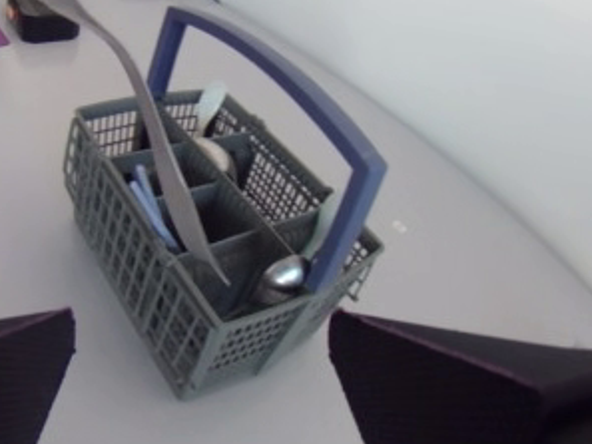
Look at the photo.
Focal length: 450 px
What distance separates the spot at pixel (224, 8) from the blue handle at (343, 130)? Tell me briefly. Close to 90.0 cm.
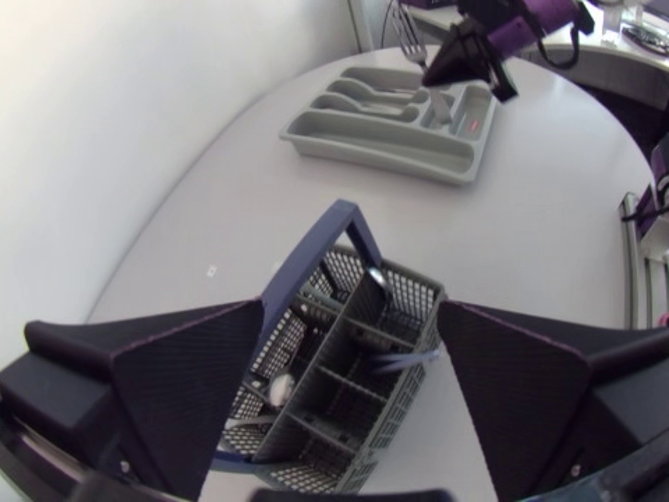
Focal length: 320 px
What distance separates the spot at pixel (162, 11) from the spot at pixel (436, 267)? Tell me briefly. Close to 75.7 cm.
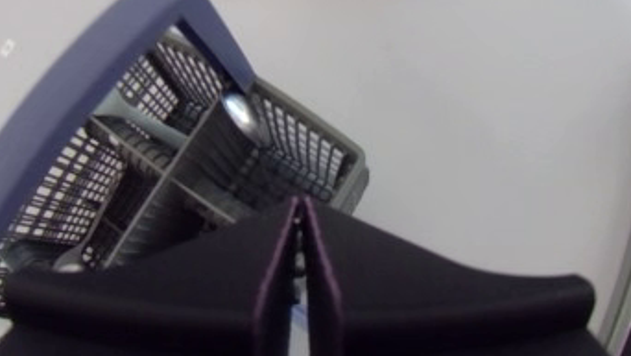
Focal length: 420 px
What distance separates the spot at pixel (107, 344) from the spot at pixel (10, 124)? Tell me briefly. Close to 8.0 cm.
